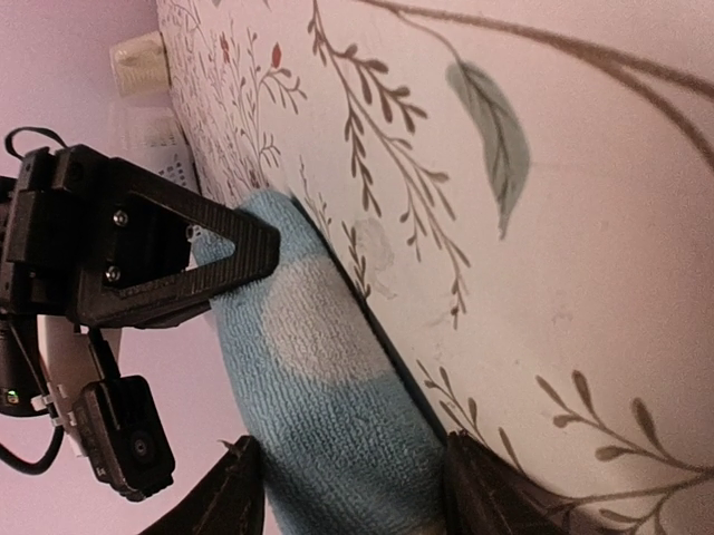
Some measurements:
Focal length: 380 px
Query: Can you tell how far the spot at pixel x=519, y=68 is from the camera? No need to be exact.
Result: It's about 4cm away.
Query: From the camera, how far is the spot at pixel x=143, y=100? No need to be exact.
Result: Roughly 53cm from the viewpoint.
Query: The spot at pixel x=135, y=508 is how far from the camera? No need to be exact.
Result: The camera is 47cm from the spot at pixel x=135, y=508.
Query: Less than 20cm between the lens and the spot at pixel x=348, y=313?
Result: yes
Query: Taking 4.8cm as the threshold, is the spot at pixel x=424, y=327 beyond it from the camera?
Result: yes
